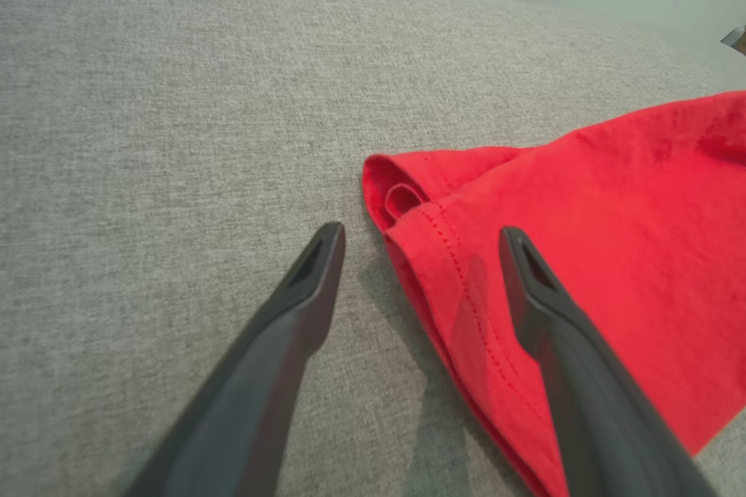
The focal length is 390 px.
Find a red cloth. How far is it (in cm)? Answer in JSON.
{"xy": [686, 227], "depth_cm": 17.1}
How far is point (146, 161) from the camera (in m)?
0.115
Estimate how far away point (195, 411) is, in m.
0.059
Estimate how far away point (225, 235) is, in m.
0.113
